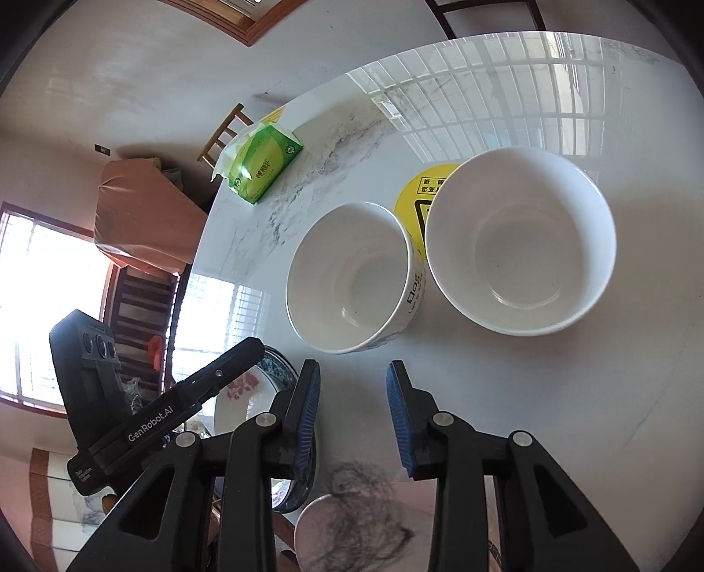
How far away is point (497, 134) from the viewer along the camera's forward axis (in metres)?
0.19

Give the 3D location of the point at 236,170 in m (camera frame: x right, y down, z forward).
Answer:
(-0.191, -0.215, 0.385)

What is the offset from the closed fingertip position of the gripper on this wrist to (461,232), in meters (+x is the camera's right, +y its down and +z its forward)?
(0.071, -0.080, 0.034)

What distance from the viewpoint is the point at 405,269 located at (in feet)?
0.74

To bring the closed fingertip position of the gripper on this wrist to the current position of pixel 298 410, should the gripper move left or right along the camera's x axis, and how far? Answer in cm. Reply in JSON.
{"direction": "left", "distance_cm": 1.8}

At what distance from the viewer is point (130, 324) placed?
203.3 centimetres

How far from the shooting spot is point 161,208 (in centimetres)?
161.7

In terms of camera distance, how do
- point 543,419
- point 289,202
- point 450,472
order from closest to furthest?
1. point 450,472
2. point 543,419
3. point 289,202

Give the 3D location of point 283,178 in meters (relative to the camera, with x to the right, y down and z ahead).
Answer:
(-0.108, -0.192, 0.392)

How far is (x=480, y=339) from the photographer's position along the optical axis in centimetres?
17.6

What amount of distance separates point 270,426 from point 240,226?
44.7 cm

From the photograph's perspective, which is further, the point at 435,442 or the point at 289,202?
the point at 289,202

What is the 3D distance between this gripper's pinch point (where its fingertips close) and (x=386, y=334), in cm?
4.4

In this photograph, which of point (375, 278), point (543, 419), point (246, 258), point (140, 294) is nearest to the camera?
point (543, 419)

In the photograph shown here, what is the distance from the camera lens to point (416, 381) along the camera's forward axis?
0.20 m

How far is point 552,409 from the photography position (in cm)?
13.2

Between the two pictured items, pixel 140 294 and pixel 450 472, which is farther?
pixel 140 294

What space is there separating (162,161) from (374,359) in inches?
94.80

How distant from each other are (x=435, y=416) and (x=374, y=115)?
13.99 inches

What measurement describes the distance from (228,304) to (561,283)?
0.44m

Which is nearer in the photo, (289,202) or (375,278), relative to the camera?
(375,278)

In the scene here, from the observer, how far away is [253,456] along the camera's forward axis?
0.06 metres

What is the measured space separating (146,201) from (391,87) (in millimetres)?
2074

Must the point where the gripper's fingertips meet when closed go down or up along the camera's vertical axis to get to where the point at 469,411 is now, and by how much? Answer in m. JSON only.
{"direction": "down", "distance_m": 0.043}

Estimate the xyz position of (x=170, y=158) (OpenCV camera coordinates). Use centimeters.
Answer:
(-142.9, -111.5, 157.1)

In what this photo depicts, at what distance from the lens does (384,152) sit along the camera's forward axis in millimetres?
272

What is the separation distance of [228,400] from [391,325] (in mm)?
263
